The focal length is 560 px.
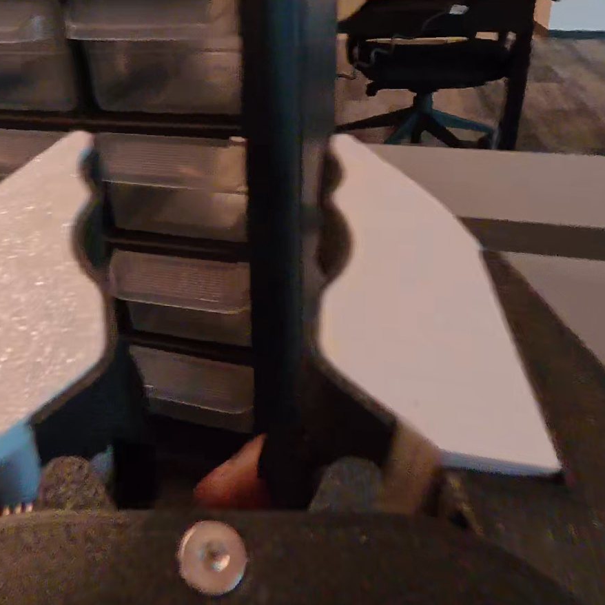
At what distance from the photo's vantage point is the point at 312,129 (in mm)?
193

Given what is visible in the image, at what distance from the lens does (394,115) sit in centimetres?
223.2

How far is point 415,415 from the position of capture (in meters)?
0.074

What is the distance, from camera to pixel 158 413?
24.9 cm

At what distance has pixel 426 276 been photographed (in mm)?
91

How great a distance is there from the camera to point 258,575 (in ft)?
0.183

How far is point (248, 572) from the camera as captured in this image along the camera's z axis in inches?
2.20

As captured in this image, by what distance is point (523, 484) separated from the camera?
71 millimetres
